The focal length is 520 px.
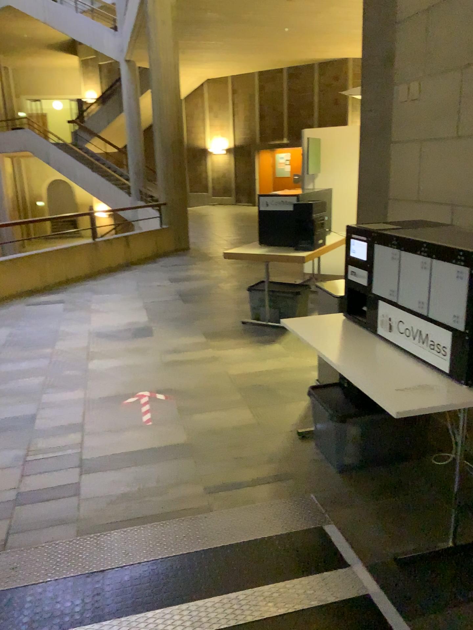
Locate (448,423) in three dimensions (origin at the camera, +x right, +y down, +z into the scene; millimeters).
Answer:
(1089, 590, 2682)

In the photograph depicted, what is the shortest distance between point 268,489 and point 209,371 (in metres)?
1.57

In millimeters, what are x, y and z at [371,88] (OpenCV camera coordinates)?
(978, -1574, 3756)

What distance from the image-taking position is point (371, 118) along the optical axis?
3.79 m

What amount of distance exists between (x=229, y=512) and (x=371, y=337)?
107cm

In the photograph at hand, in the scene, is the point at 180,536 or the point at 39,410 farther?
the point at 39,410

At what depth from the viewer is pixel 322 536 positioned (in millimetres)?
2203

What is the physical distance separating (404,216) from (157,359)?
2210 millimetres

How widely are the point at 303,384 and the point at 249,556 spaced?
1845 mm

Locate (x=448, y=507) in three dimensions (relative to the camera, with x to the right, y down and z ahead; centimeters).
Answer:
(97, 91, 239)

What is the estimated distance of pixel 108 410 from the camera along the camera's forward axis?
345 cm

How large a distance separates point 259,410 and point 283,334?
143cm

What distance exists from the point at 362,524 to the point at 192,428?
1.25m

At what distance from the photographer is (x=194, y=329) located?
4.95 metres

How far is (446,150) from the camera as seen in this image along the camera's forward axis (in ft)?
10.6

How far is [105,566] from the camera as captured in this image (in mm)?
2086

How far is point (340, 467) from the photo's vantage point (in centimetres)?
273

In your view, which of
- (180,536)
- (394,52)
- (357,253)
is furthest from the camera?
(394,52)

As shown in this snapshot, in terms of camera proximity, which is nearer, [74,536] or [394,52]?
[74,536]

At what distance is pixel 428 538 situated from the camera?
219 centimetres

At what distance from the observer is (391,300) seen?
239 cm

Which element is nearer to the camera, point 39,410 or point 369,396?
point 369,396

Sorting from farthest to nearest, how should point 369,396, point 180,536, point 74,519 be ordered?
point 74,519
point 180,536
point 369,396
